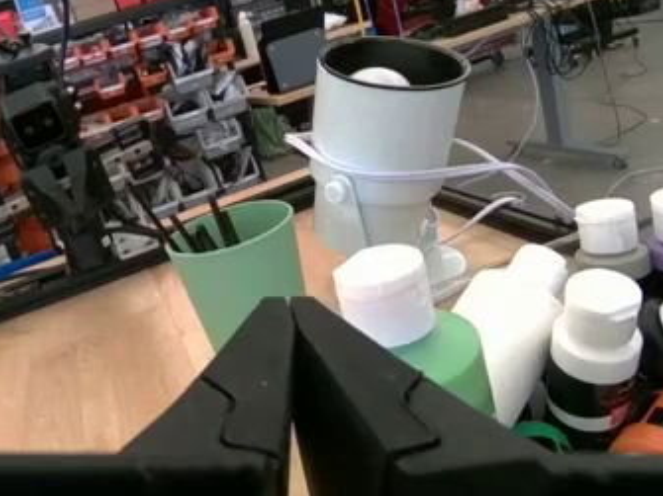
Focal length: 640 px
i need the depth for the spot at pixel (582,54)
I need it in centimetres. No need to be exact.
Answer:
About 329 cm.
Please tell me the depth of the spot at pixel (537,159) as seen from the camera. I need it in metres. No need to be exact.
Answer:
Approximately 3.31 m.
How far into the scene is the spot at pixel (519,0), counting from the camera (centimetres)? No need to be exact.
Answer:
Roughly 269 cm from the viewpoint.
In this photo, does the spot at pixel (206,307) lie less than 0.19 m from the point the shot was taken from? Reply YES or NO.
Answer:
NO
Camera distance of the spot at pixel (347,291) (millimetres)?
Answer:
193 mm, roughly.
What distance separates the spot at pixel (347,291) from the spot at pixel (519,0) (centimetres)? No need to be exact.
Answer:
It's about 279 cm.
